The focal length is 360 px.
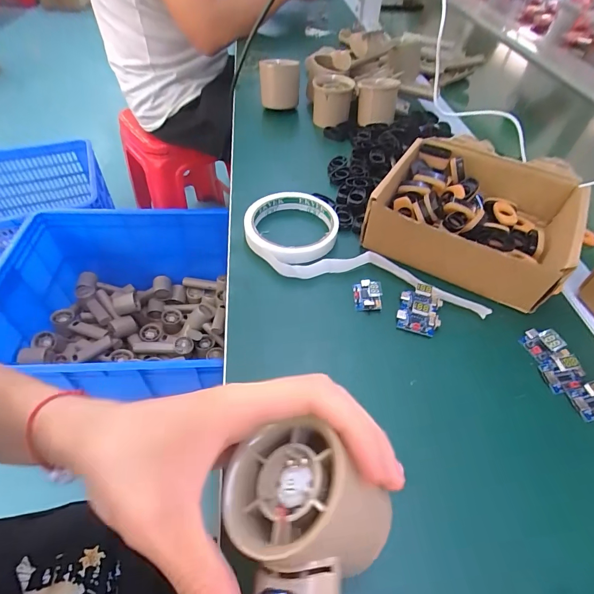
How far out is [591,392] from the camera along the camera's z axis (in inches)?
10.07

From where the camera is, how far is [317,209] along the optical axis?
1.261 feet

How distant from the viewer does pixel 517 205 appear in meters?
0.390

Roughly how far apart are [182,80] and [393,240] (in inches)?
29.87

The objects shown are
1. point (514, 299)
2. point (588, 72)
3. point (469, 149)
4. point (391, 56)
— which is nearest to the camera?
point (514, 299)

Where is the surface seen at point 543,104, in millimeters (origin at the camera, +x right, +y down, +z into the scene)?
(1064, -829, 1573)

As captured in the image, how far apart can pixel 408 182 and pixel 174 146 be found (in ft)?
2.464

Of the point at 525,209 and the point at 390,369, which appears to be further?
the point at 525,209

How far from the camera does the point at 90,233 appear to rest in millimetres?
960

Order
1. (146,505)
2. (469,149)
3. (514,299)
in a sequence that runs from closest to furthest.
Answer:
(146,505), (514,299), (469,149)

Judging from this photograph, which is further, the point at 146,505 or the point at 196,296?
the point at 196,296

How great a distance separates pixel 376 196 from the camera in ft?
1.042

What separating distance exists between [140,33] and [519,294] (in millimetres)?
884

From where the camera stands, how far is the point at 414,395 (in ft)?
0.858

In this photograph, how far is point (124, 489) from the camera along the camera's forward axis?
0.151 metres

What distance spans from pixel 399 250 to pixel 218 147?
73.4cm

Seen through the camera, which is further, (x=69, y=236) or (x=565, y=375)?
(x=69, y=236)

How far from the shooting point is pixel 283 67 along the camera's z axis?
0.490m

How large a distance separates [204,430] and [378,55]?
0.596 m

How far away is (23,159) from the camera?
1.149 meters

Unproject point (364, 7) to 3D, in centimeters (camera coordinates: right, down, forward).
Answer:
(15.9, -68.2, 85.9)

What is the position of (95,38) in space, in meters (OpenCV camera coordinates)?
(-1.042, -1.338, 1.888)

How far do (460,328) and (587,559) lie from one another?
157 millimetres
